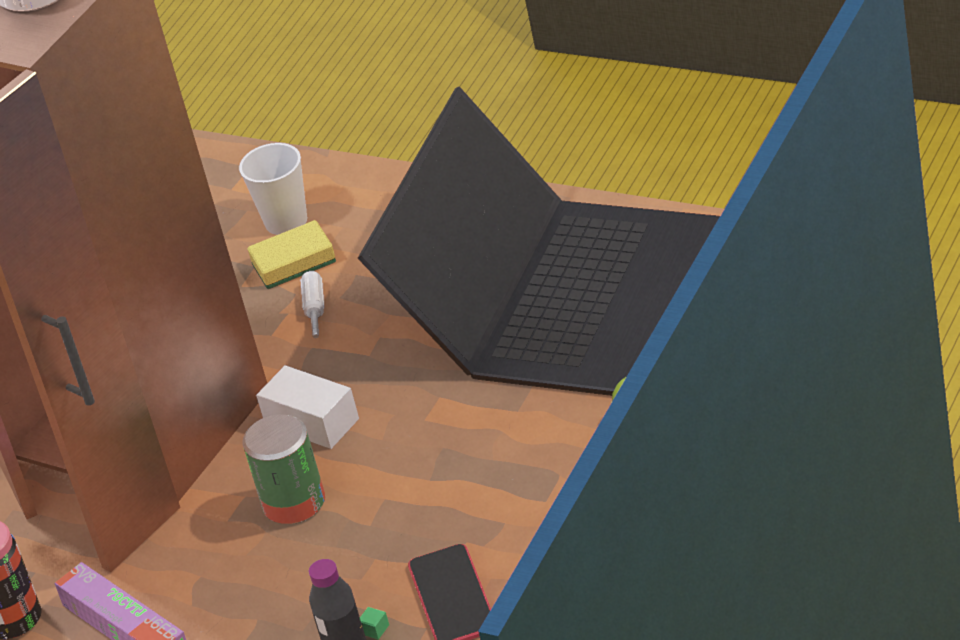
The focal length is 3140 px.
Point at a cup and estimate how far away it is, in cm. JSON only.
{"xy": [276, 186], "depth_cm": 392.6}
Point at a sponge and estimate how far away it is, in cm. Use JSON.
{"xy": [291, 254], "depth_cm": 390.9}
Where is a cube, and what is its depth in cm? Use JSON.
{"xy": [374, 622], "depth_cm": 340.8}
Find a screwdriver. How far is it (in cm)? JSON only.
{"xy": [312, 299], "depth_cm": 384.2}
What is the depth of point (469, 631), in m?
3.394
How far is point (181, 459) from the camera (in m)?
3.632
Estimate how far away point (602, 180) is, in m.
5.105
